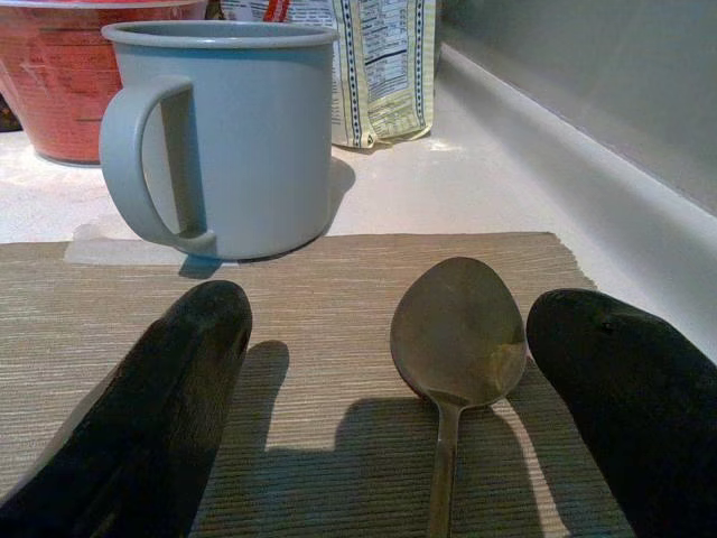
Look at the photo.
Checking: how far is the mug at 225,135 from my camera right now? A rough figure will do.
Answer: about 148mm
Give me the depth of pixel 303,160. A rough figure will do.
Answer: about 168mm
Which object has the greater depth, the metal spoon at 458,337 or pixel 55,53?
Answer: pixel 55,53
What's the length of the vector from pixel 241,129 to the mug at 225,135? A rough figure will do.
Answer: about 5mm
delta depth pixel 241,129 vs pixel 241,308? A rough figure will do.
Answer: about 53mm
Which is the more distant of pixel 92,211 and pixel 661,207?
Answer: pixel 92,211
